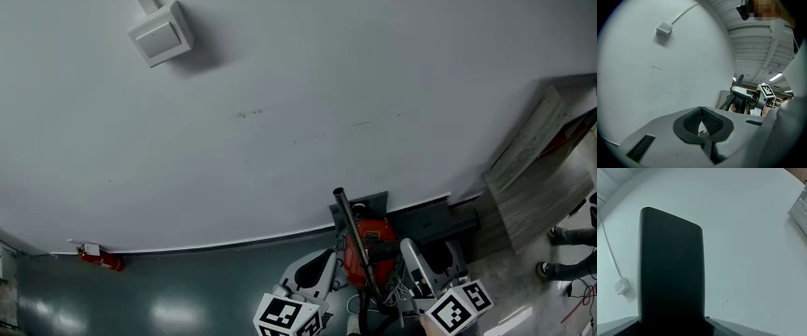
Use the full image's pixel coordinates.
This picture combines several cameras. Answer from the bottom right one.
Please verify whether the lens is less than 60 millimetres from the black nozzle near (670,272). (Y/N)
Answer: N
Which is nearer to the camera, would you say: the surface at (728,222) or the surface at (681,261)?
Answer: the surface at (681,261)
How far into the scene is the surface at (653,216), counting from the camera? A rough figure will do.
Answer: 94 millimetres
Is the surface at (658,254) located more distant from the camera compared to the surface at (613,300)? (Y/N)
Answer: N
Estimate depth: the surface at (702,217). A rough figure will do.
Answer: 541 millimetres
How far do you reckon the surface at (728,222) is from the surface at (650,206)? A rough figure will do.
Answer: 561 millimetres
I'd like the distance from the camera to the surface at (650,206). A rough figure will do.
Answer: 607 millimetres
